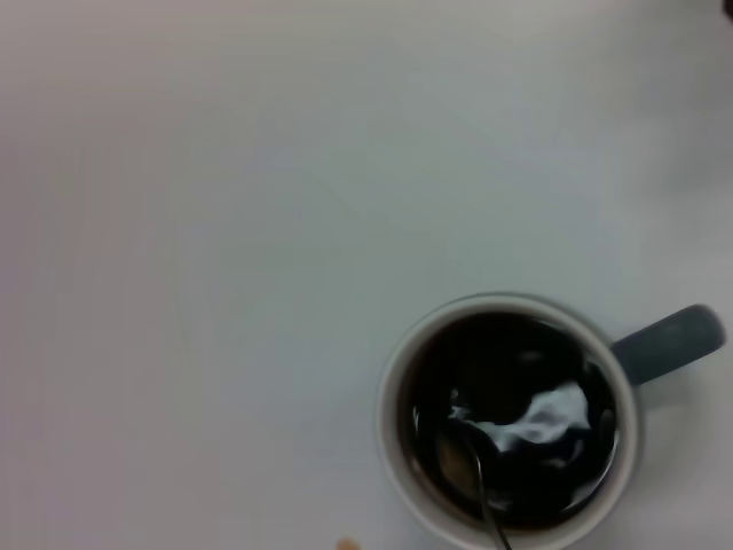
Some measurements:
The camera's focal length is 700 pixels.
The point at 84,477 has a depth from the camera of 0.353 metres.
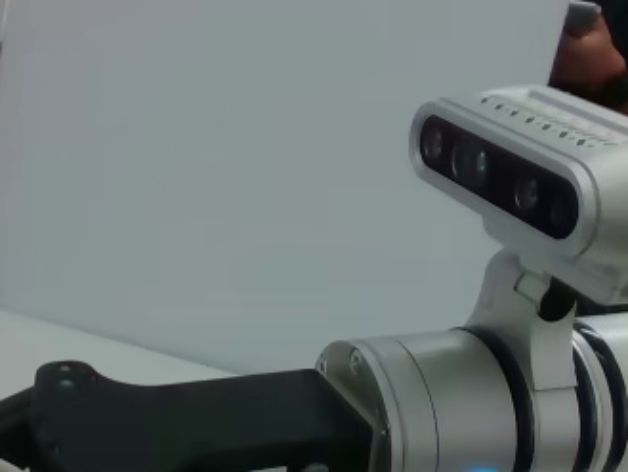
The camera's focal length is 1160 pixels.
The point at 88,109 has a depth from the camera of 0.893 metres.
